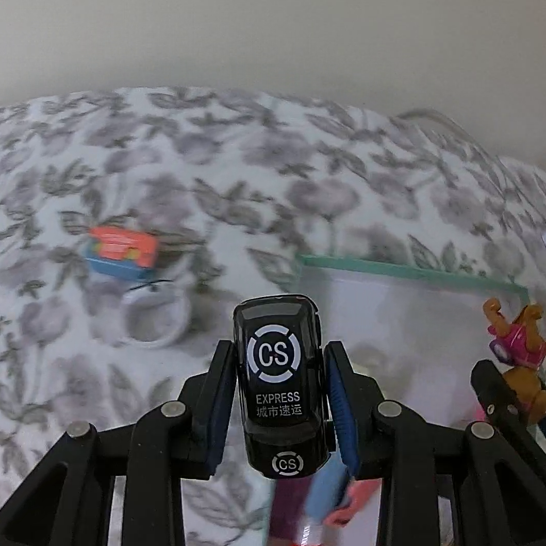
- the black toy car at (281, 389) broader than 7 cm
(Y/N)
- N
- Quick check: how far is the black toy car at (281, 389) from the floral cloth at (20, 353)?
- ~27.1 cm
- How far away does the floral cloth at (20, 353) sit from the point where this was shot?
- ~21.5 cm
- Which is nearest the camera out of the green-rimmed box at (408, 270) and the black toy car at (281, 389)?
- the black toy car
